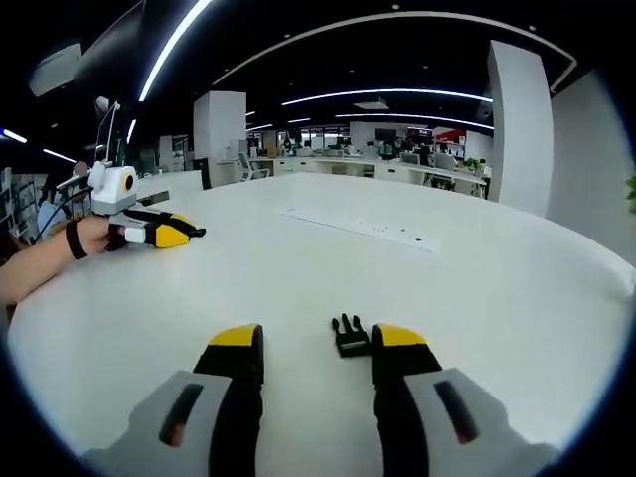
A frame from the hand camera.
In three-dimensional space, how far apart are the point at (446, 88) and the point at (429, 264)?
481.8 cm
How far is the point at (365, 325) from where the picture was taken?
13.9 cm
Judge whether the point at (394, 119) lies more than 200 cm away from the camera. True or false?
true
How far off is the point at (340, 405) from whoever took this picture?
8.1 cm
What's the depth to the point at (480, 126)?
354.9 cm
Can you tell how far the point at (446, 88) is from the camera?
286.4 cm
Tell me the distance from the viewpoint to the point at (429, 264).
22.1 cm
